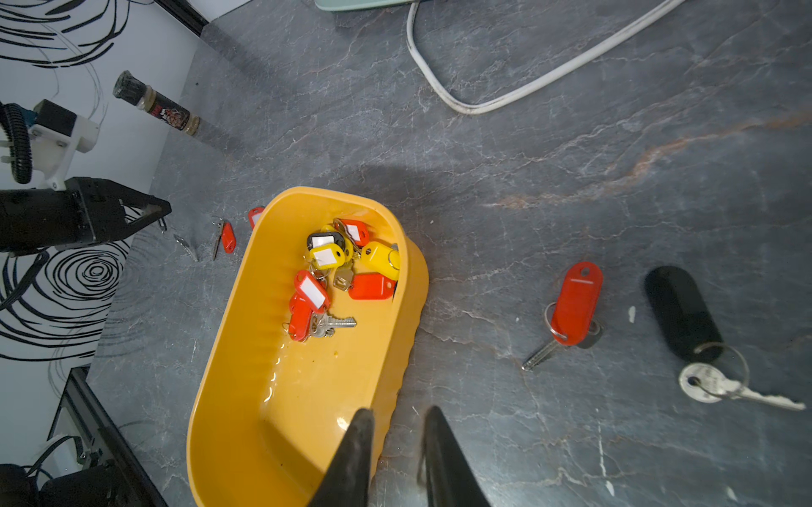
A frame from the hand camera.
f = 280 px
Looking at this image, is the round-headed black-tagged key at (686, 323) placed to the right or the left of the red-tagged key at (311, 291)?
right

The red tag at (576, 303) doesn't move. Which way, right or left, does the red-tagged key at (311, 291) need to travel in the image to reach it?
right

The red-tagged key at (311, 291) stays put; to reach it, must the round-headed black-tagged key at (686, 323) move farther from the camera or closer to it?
farther

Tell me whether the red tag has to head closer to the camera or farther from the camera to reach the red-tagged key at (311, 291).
farther

